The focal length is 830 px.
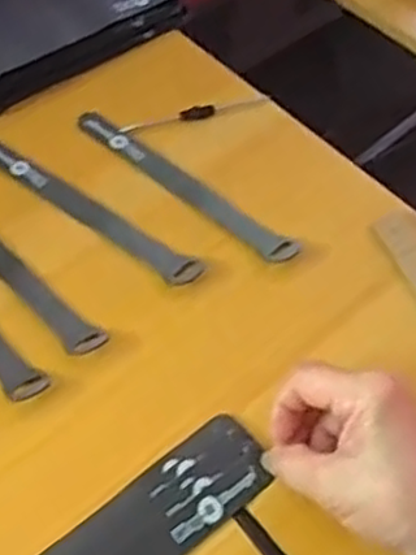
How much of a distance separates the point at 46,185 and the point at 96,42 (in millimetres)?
138

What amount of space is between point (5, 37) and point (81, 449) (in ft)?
1.042

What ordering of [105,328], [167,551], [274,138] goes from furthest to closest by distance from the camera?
1. [274,138]
2. [105,328]
3. [167,551]

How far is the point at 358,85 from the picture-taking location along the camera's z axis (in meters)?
1.515

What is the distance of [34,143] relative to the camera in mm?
604

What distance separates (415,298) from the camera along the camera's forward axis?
53.8 cm

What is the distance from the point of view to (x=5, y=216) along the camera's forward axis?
56.6cm

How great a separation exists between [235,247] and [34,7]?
0.260 metres

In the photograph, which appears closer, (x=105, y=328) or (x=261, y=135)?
(x=105, y=328)

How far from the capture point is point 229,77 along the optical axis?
65.0 centimetres

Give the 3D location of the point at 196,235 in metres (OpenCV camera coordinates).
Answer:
(-0.008, -0.029, 0.569)

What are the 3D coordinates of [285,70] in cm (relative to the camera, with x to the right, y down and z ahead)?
(15.4, -41.2, 162.4)

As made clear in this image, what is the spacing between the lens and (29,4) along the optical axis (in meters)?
0.634

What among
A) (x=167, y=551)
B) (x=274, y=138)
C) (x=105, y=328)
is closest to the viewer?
(x=167, y=551)

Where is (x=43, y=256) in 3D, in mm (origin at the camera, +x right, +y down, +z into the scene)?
(-109, -14, 547)

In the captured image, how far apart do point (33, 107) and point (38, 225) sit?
10.7cm

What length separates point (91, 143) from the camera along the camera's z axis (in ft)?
1.990

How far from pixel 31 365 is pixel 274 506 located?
164mm

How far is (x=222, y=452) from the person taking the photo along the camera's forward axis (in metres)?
0.477

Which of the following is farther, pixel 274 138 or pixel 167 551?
pixel 274 138

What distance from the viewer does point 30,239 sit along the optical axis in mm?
555

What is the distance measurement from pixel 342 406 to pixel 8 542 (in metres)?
0.192

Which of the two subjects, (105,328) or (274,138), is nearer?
(105,328)
